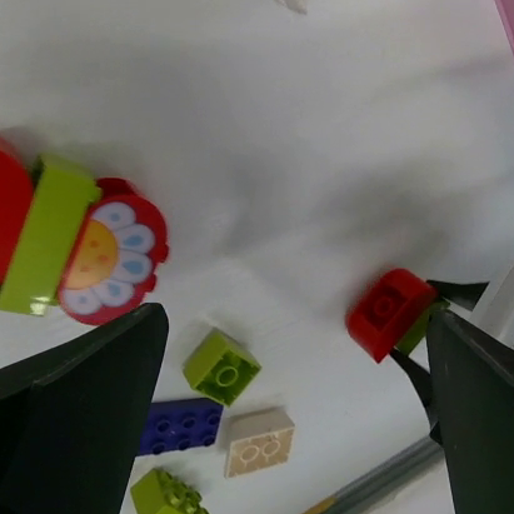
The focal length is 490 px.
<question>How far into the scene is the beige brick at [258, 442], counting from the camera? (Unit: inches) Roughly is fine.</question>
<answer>13 inches.</answer>
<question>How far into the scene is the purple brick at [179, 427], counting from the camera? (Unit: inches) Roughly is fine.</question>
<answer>12 inches.</answer>
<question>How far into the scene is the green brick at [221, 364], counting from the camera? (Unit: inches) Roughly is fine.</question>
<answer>11 inches.</answer>
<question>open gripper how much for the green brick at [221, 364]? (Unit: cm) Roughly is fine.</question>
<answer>4 centimetres.</answer>
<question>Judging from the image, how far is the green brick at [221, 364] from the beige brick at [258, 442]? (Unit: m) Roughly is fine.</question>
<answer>0.07 metres.</answer>
